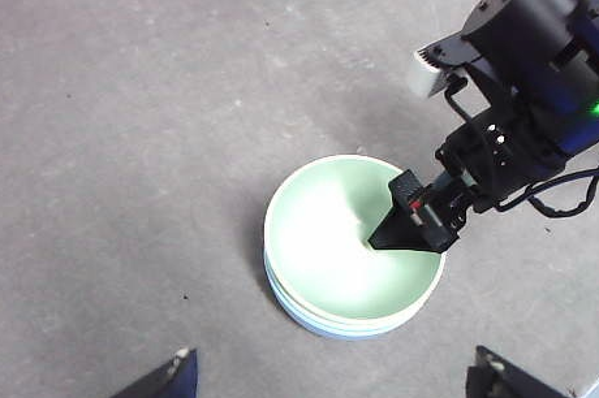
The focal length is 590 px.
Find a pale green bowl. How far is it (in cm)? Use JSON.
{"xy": [330, 206], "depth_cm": 50.5}
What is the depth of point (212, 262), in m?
0.501
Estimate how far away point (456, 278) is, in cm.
53.5
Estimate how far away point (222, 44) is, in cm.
63.9
